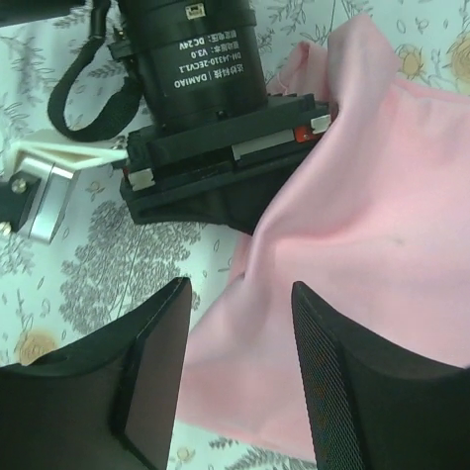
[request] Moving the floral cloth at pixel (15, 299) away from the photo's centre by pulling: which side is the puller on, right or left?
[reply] left
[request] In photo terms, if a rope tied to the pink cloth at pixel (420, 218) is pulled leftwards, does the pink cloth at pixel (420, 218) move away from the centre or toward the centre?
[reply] toward the centre
